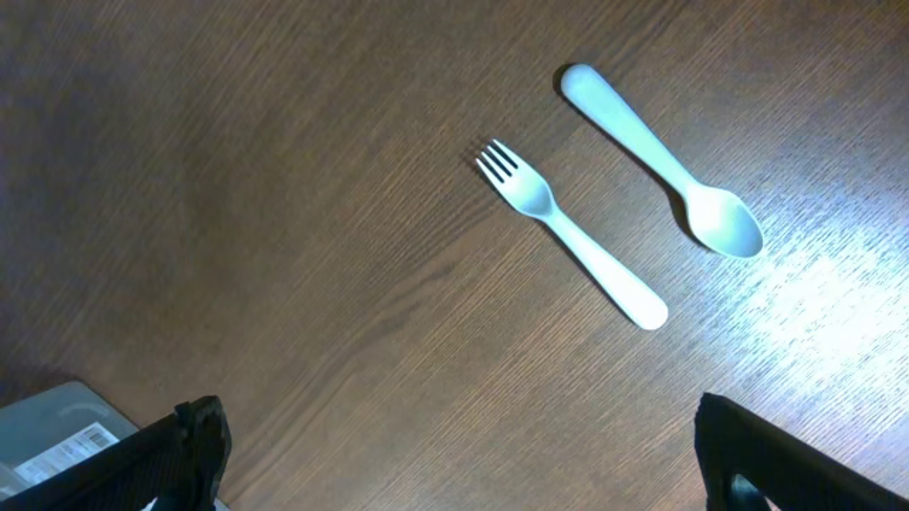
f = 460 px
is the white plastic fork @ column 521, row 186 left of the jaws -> no
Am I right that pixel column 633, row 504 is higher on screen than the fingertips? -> no
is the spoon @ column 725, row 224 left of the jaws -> no
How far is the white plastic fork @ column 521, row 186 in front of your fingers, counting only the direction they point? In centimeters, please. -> about 21.2 centimeters
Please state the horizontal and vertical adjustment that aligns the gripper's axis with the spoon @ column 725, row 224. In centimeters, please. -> 16.9 centimeters to the right / 3.0 centimeters down
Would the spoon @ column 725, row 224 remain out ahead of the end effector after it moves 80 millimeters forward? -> yes
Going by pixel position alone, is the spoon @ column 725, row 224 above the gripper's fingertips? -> yes
